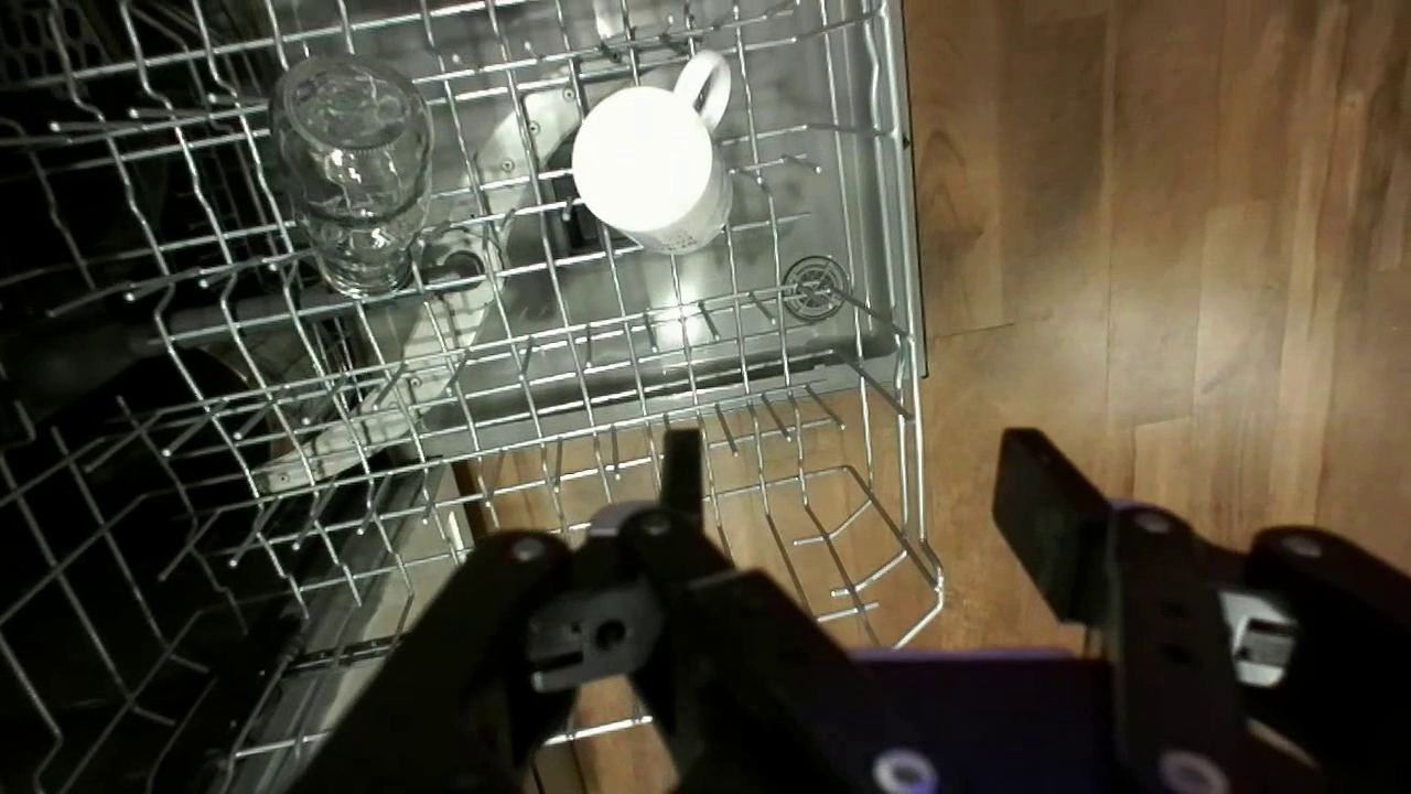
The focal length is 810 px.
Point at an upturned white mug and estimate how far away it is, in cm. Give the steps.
Position in the image: (644, 167)
Endpoints: (572, 155), (718, 152)
Size in the image = √((718 − 572)² + (155 − 152)²) = 146 px
Actual size ≈ 8.3 cm
Depth = focal length × actual size ÷ size in the image = 810 × 8.3 ÷ 146 = 46.0 cm
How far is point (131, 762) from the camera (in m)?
0.509
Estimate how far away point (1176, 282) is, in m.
1.252
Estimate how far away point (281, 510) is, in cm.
61.2
